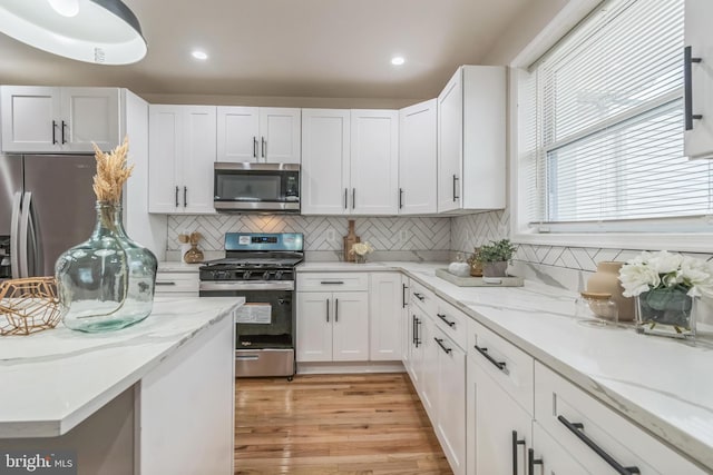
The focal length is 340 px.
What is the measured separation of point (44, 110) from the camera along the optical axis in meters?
2.76

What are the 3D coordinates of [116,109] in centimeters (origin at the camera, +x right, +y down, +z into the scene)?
(-195, -104, 277)

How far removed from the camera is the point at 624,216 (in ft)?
4.89

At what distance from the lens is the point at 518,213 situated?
2232 mm

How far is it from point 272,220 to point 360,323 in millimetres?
1364

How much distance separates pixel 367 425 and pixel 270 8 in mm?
2694

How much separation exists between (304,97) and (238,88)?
64 cm

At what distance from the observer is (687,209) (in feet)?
3.96

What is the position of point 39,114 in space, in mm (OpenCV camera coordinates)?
(-2575, -1005, 2764)

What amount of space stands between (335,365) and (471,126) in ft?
7.28

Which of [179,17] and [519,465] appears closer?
[519,465]

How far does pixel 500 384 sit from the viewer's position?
3.64ft

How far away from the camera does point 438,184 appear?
9.28 feet

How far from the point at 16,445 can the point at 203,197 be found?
8.73 ft

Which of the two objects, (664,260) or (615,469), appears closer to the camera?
(615,469)

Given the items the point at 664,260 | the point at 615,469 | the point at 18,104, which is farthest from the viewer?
the point at 18,104

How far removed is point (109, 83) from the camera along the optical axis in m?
3.20

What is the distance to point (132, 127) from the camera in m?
2.83

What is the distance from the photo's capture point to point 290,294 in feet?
9.20

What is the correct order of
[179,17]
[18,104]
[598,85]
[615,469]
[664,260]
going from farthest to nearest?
[18,104], [179,17], [598,85], [664,260], [615,469]

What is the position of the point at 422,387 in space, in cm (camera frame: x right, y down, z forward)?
(43, 97, 220)

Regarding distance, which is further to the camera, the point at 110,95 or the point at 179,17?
the point at 110,95

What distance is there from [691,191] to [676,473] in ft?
3.55
